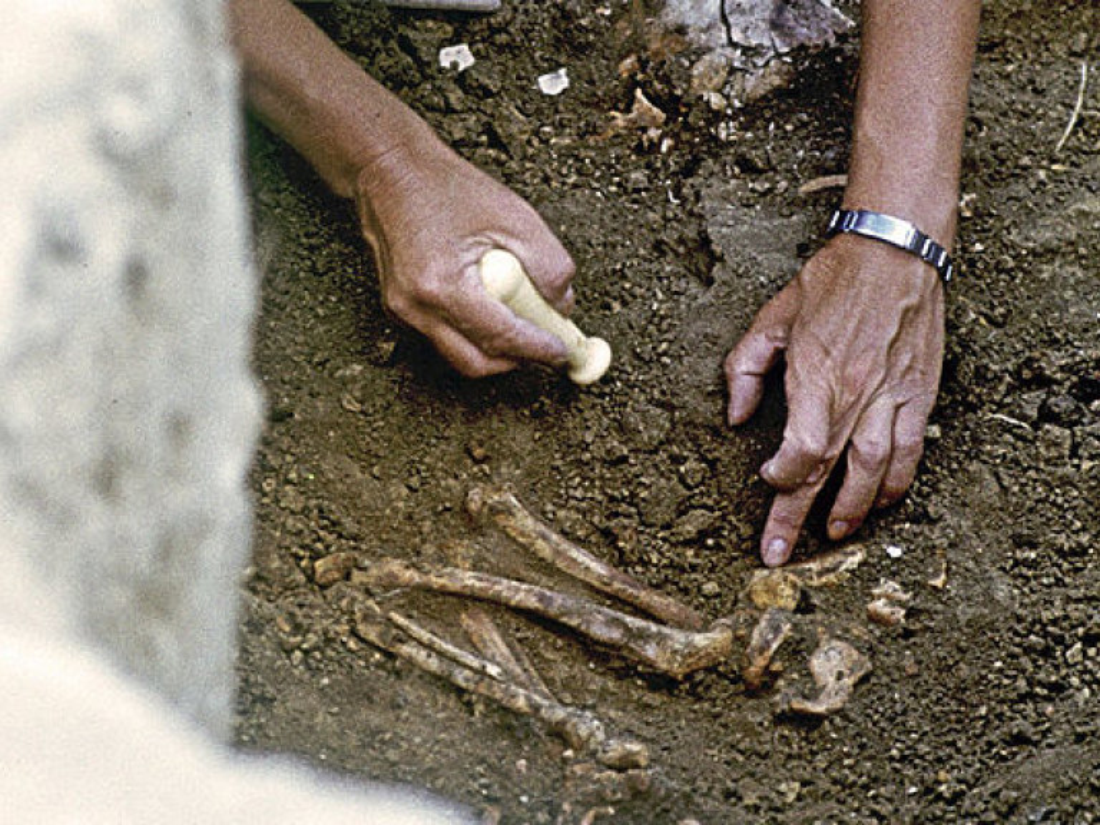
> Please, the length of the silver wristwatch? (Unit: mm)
66mm
